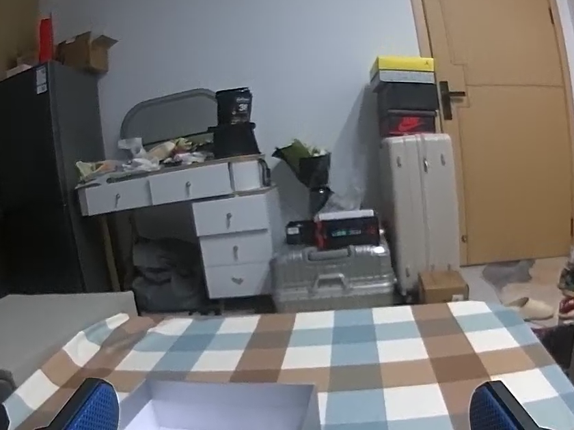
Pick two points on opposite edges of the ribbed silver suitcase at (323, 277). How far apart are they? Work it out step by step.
Real span ≈ 47.1 cm
Opposite edges: (273, 280), (394, 274)
Apparent span = √((394 − 273)² + (280 − 274)²) = 121 px
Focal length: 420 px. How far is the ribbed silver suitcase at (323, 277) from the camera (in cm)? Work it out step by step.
Distance from the camera = focal length × real span ÷ apparent span = 420 × 47.1 ÷ 121 = 163.5 cm
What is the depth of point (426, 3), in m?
1.94
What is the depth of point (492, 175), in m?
2.15
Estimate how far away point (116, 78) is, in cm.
220.0
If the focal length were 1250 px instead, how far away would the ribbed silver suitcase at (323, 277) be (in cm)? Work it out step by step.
Distance from the camera = focal length × real span ÷ apparent span = 1250 × 47.1 ÷ 121 = 486.6 cm
